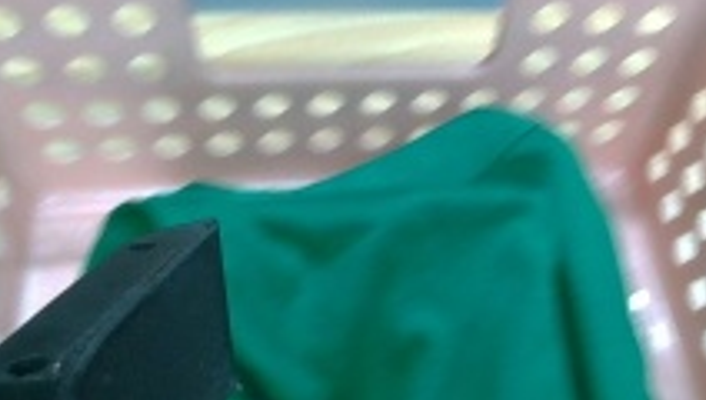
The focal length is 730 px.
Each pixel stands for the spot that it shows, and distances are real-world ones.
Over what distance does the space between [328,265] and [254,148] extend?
4.7 centimetres

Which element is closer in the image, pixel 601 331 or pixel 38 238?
pixel 601 331

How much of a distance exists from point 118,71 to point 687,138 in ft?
0.527

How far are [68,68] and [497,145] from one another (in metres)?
0.114

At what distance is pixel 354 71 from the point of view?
20.5 centimetres

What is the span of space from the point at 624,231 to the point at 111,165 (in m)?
0.164

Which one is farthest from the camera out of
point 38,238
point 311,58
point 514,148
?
point 311,58

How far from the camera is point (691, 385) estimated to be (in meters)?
0.203

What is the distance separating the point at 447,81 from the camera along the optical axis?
0.679ft

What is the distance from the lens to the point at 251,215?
210mm

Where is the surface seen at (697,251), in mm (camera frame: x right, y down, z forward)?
(101, 15, 201)

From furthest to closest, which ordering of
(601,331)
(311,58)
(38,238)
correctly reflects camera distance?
(311,58) → (38,238) → (601,331)

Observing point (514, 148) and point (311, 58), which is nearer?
point (514, 148)

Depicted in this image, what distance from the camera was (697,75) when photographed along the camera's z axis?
19.6 cm

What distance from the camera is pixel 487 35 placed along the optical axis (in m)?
0.281

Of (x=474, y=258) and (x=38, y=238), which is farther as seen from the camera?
(x=38, y=238)

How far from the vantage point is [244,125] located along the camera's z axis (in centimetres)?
21.7

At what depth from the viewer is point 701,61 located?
0.194 metres

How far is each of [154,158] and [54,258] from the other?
42mm

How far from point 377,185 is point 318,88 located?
3.2cm

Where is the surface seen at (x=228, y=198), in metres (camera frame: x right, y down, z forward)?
(-0.035, 0.000, 0.215)

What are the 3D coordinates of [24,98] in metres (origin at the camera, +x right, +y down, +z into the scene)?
(-0.085, -0.027, 0.204)

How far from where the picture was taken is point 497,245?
0.185 m
